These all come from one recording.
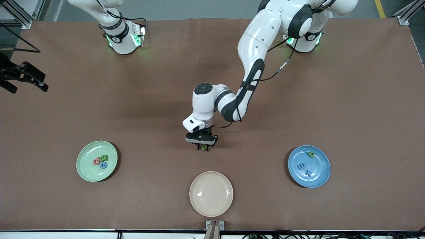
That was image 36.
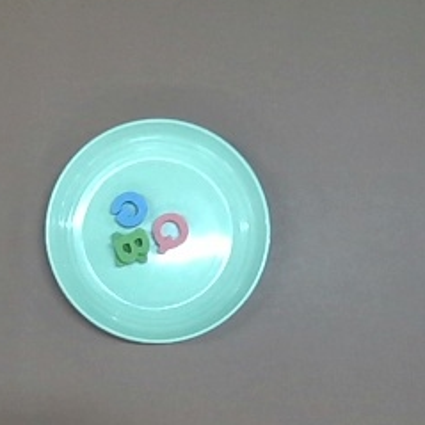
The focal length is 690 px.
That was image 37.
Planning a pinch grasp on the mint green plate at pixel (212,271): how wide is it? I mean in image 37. Approximately 20.0 centimetres.
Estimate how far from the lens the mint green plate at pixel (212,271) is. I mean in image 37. Looks like 62.3 centimetres.
